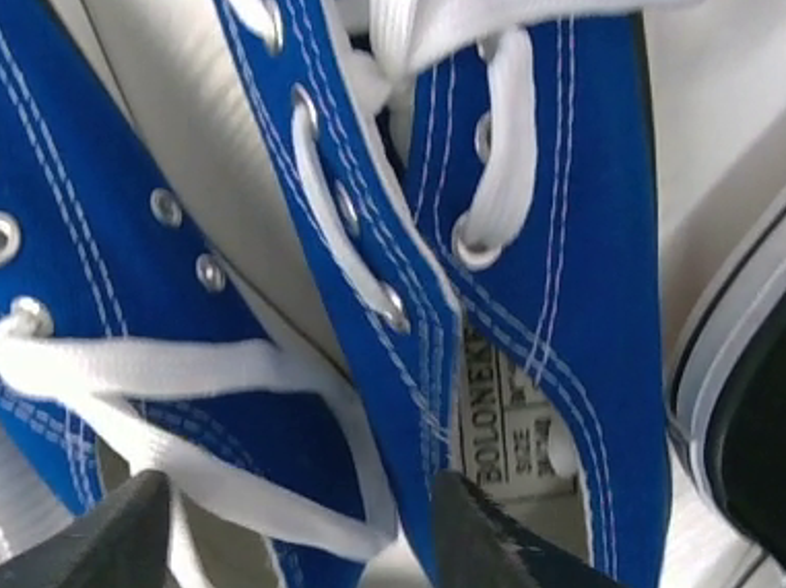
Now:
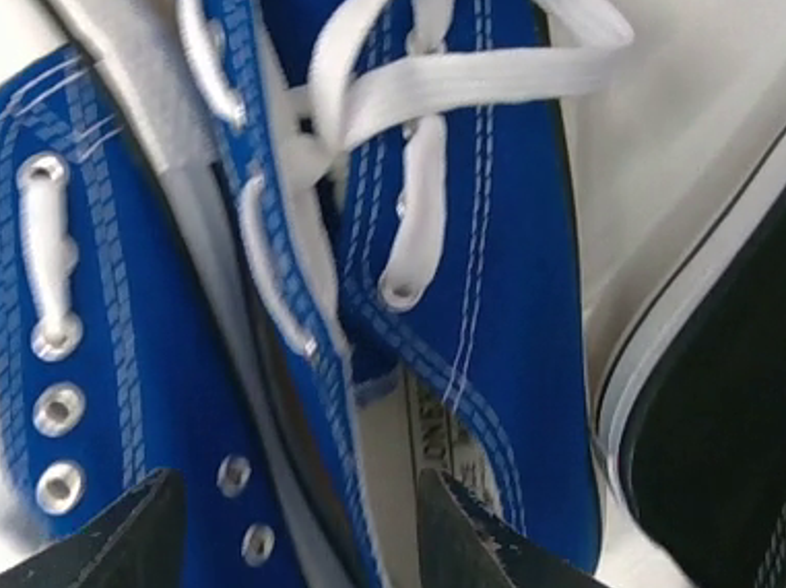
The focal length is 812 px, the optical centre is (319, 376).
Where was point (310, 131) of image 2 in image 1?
[367, 48]
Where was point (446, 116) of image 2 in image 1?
[530, 30]
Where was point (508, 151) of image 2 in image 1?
[592, 71]
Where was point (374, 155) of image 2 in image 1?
[445, 81]
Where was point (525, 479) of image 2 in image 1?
[612, 458]
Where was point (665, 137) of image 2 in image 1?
[760, 54]
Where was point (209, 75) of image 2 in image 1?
out of view
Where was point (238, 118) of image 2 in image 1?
[276, 32]
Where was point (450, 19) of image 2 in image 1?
out of view
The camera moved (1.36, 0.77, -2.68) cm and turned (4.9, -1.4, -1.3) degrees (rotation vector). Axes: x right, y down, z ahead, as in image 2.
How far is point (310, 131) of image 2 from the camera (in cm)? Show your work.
Same point in image 1: (367, 48)
Lens distortion: small
Corrected for the turn = (367, 48) rotated by (-4.9, 1.4, 1.3) degrees = (392, 127)
Shift in x = 392 - 310 = 82 px
Pixels from centre = 392 - 319 = 73 px
Depth = (focal length × move right - pixels from centre × move ahead) / shift = (812 × 1.36 - 73 × (-2.68)) / 82 = (1104.32 - (-195.64)) / 82 = 1299.96 / 82 = 15.9 cm
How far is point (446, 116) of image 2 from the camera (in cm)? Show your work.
Same point in image 1: (530, 30)
Lens distortion: small
Corrected for the turn = (530, 30) rotated by (-4.9, 1.4, 1.3) degrees = (551, 112)
Shift in x = 551 - 446 = 105 px
Pixels from centre = 551 - 319 = 232 px
Depth = (focal length × move right - pixels from centre × move ahead) / shift = (812 × 1.36 - 232 × (-2.68)) / 105 = (1104.32 - (-621.76)) / 105 = 1726.08 / 105 = 16.4 cm
